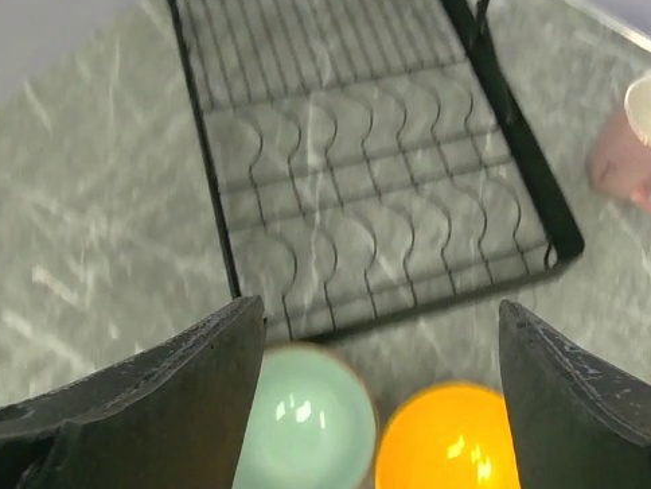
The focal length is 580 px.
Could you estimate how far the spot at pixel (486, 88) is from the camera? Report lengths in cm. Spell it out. fifty-seven centimetres
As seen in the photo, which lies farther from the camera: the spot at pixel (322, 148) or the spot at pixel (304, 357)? the spot at pixel (322, 148)
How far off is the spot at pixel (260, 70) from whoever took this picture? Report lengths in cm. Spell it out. sixty-one centimetres
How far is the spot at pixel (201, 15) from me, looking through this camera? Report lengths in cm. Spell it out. sixty-four centimetres
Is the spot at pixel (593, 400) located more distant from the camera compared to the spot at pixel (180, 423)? no
